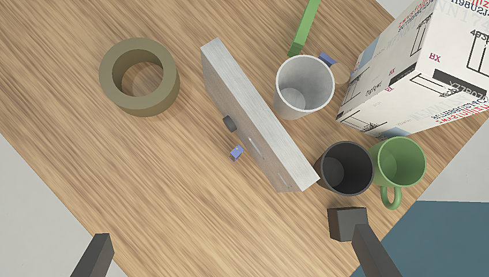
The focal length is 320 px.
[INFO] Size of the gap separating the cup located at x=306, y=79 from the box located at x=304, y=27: 4.5 centimeters
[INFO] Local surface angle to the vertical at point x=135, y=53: 0°
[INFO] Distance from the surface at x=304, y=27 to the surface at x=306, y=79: 8.5 centimeters
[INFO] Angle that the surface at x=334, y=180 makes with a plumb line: 90°
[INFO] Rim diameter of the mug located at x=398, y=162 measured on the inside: 7.0 centimeters
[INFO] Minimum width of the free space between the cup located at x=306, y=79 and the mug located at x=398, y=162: 10.6 centimeters
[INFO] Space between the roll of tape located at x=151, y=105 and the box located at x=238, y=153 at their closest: 12.8 centimeters
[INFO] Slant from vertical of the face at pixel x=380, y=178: 0°
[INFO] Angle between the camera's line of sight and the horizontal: 79°
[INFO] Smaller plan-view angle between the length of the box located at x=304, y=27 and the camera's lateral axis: 69°
